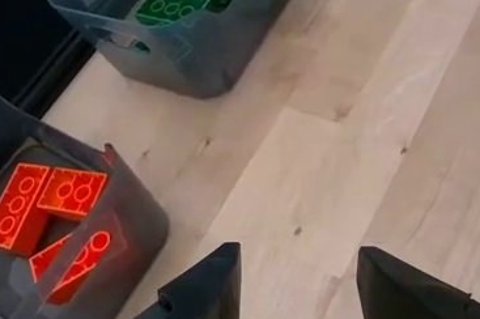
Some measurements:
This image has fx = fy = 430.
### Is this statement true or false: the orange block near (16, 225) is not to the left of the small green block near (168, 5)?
false

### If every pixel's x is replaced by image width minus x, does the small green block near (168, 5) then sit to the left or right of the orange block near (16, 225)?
left

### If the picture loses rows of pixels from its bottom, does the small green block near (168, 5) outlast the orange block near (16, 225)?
yes

